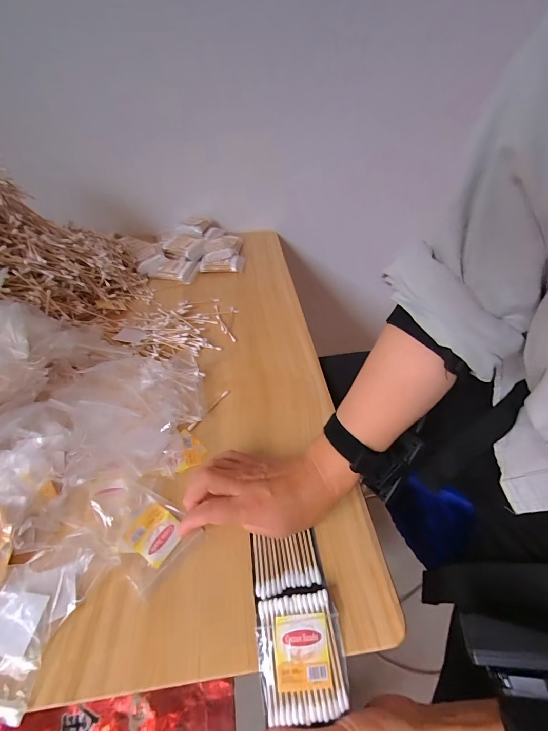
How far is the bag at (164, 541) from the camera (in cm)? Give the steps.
Edges: (181, 512), (124, 573)
Actual span ≈ 7.7 cm
Span in the image = √((181 - 124)² + (573 - 512)²) = 83 px
Focal length ≈ 320 px
Depth = focal length · actual span / span in the image = 320 · 7.7 / 83 = 29.7 cm
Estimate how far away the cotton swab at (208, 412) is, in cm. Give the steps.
Edges: (187, 431), (228, 390)
Actual span ≈ 7.2 cm
Span in the image = √((228 - 187)² + (431 - 390)²) = 58 px
Depth = focal length · actual span / span in the image = 320 · 7.2 / 58 = 39.7 cm
